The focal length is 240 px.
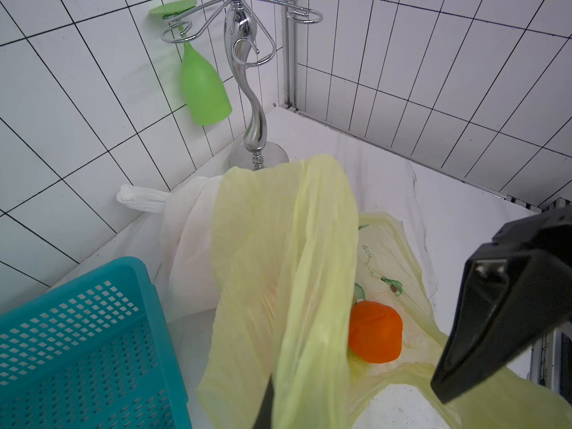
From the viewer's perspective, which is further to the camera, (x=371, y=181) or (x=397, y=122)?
(x=397, y=122)

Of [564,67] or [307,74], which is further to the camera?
[307,74]

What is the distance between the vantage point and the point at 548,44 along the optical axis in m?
0.381

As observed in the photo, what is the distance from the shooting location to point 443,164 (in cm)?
60.4

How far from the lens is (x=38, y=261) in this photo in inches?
16.14

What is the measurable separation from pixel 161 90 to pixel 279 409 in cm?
52.7

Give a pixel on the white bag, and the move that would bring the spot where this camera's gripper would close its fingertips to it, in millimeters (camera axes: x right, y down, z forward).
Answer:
(191, 241), offset (-131, -16, 236)

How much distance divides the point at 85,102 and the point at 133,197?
0.147m

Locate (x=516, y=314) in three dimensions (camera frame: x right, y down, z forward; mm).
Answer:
(96, 39, 98)

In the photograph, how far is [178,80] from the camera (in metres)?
0.474

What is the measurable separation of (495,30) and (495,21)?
0.014 metres

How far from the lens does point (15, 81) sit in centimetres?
30.8

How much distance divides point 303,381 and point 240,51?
16.67 inches

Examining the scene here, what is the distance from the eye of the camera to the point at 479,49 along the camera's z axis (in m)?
0.436

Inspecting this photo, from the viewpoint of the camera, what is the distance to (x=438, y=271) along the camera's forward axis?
16.61 inches

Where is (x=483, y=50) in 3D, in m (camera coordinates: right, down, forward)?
(0.361, -0.281, 0.432)

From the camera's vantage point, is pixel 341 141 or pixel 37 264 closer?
pixel 37 264

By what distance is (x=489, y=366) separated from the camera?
107 millimetres
